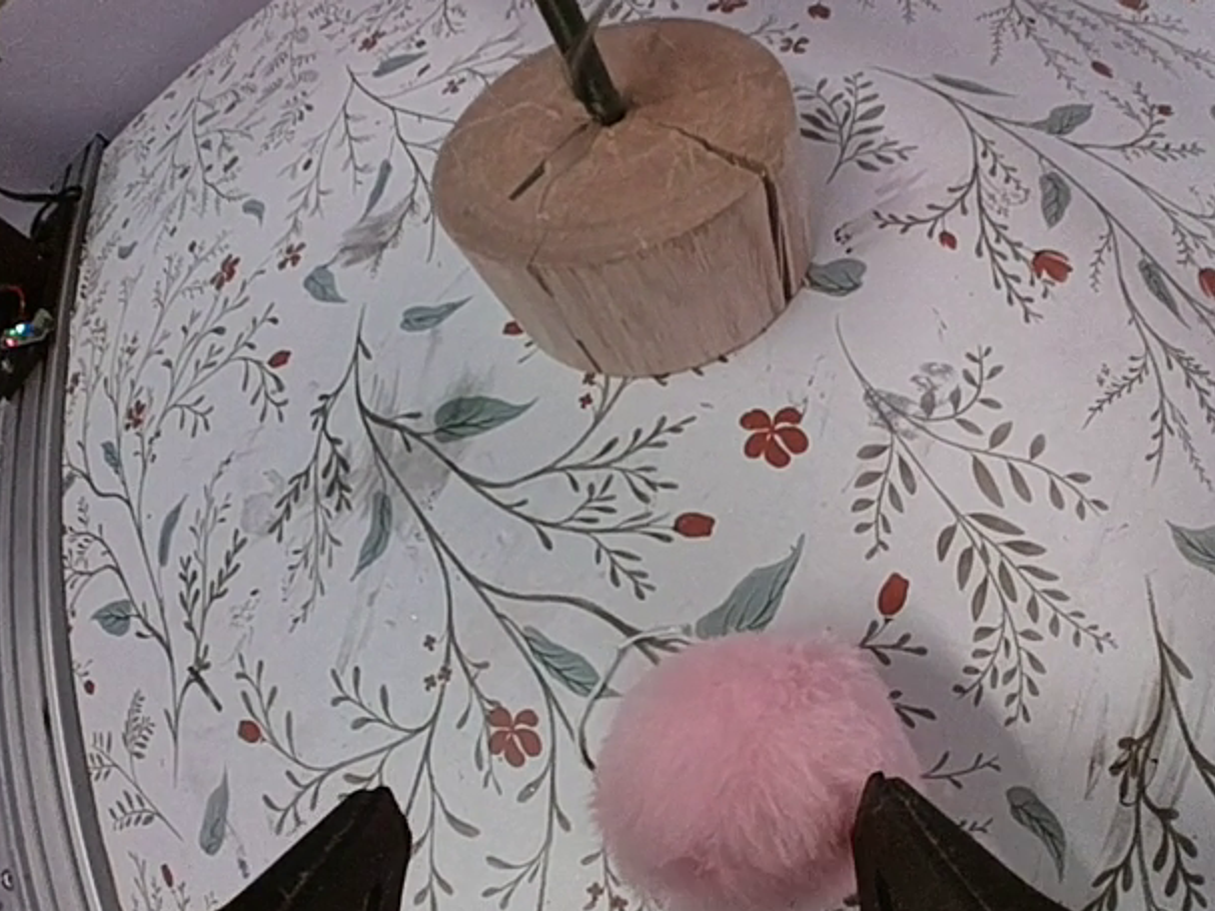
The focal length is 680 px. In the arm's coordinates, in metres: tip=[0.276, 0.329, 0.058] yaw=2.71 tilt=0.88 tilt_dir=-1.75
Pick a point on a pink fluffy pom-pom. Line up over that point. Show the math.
Pink fluffy pom-pom: at (745, 783)
Going straight down, the gripper lands at: (645, 819)
Offset right in the image ≈ 0.016 m
Offset up in the image ≈ 0.005 m
Image right, in the arm's axes = (cos(yaw), sin(yaw)) = (cos(2.71), sin(2.71)) = (-0.908, 0.418)
Image up, in the arm's axes = (-sin(yaw), cos(yaw)) = (-0.418, -0.908)
Move = offset right × image right + offset up × image up = 0.016 × (-0.908, 0.418) + 0.005 × (-0.418, -0.908) = (-0.017, 0.002) m
Goal = tip + move = (0.276, 0.329) + (-0.017, 0.002) = (0.259, 0.331) m
Length of the move = √((-0.017)² + 0.002²) = 0.017 m
Lined up to begin with (within 0.02 m)? 0.017 < 0.02, so yes
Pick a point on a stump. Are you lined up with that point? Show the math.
Stump: at (625, 191)
Going straight down, the gripper lands at: (645, 819)
Offset right in the image ≈ 0.003 m
Offset up in the image ≈ 0.123 m
Image right, in the arm's axes = (cos(yaw), sin(yaw)) = (cos(2.71), sin(2.71)) = (-0.908, 0.418)
Image up, in the arm's axes = (-sin(yaw), cos(yaw)) = (-0.418, -0.908)
Move = offset right × image right + offset up × image up = 0.003 × (-0.908, 0.418) + 0.123 × (-0.418, -0.908) = (-0.054, -0.110) m
Goal = tip + move = (0.276, 0.329) + (-0.054, -0.110) = (0.222, 0.219) m
Length of the move = √((-0.054)² + (-0.110)²) = 0.123 m
Lined up (within 0.02 m)? 0.123 ≥ 0.02, so no
